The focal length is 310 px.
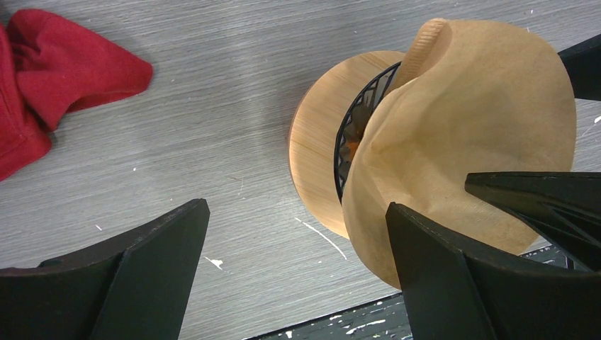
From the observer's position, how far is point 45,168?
0.29m

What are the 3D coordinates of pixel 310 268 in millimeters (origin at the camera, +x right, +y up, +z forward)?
(12, -109, 347)

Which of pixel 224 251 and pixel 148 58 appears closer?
pixel 148 58

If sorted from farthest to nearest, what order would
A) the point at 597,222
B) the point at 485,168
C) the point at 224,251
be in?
the point at 224,251 > the point at 485,168 > the point at 597,222

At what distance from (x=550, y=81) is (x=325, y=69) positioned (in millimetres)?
216

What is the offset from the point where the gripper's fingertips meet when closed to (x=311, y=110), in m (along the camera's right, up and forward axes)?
(0.009, 0.053, 0.028)

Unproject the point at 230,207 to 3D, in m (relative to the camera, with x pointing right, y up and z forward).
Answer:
(-0.073, -0.037, 0.320)

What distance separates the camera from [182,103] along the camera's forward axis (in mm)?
297

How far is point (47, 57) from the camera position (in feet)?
0.78

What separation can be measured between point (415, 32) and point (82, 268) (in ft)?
1.16

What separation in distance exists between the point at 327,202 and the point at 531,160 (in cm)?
10.4

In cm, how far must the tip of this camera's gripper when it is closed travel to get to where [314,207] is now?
3.8

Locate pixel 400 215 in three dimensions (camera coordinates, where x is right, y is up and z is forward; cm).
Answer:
(4.2, -1.8, 12.9)

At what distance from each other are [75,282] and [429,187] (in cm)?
15.5

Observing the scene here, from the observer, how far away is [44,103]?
24.1cm

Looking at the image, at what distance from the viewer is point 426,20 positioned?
0.32 m

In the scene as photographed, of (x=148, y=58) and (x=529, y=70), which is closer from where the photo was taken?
(x=529, y=70)

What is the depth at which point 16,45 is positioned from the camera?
250mm

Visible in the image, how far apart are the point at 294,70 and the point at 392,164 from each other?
7.15 inches

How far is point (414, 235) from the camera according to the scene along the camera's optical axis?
11.4 cm

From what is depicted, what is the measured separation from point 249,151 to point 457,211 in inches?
8.28

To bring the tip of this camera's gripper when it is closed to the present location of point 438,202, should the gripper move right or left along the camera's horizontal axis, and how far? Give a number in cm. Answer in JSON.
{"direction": "right", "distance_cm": 7.6}

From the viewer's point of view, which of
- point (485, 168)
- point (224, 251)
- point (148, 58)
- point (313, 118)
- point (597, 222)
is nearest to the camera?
point (597, 222)

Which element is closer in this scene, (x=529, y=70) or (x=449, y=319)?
(x=449, y=319)

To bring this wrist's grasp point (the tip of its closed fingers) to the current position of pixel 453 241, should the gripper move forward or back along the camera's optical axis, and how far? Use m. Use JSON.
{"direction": "back", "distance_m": 0.057}

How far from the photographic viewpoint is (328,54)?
0.31 m

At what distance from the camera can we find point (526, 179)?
12.2 centimetres
